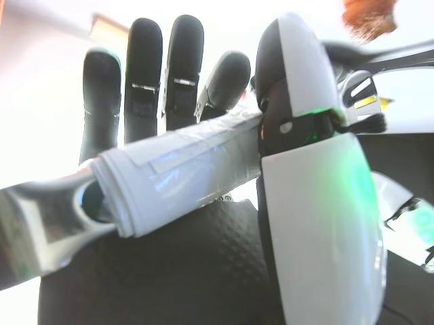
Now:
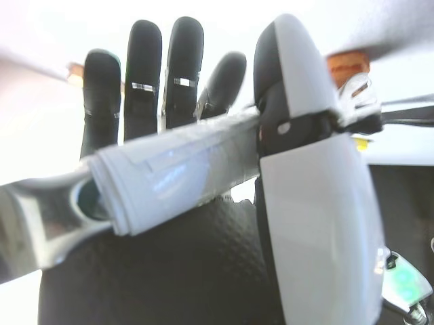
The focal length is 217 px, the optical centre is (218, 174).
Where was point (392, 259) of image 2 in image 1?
[415, 202]
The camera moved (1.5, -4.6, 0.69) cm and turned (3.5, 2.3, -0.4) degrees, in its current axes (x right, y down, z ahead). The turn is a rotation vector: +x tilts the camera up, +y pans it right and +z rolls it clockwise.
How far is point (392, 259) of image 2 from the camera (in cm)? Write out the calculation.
Same point in image 1: (415, 202)
Lens distortion: too large to triangulate
Estimated depth ≈ 22.2 cm
